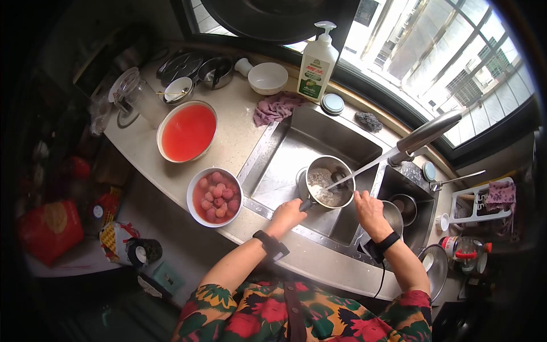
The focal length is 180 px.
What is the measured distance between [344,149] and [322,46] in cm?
47.3

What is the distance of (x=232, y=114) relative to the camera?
548 millimetres

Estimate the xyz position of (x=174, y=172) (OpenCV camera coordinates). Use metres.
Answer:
(-0.337, 0.007, 0.490)

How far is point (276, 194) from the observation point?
671mm

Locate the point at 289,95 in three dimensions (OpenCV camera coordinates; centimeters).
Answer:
(3.4, -26.3, 57.6)

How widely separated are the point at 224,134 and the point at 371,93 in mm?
563

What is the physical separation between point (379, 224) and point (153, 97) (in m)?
0.763

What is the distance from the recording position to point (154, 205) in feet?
3.326

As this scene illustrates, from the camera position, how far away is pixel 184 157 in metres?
0.426

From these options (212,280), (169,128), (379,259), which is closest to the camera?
(212,280)

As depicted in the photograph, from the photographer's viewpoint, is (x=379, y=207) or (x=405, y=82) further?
(x=405, y=82)

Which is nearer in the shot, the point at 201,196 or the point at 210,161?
the point at 201,196

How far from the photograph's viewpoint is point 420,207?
1.874 ft

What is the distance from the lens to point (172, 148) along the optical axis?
0.426m

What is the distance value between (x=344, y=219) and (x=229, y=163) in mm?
484

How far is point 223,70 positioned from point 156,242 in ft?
4.259

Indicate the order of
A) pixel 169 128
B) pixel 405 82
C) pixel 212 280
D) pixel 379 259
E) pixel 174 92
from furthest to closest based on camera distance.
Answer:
pixel 405 82, pixel 174 92, pixel 169 128, pixel 379 259, pixel 212 280

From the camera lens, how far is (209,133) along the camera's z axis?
0.433 m

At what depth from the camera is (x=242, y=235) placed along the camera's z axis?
446 mm

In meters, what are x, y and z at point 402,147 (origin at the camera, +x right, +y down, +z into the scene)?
(0.221, -0.041, 0.257)

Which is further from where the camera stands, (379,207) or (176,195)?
(176,195)

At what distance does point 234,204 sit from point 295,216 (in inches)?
5.92

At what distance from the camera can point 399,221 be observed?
1.931ft
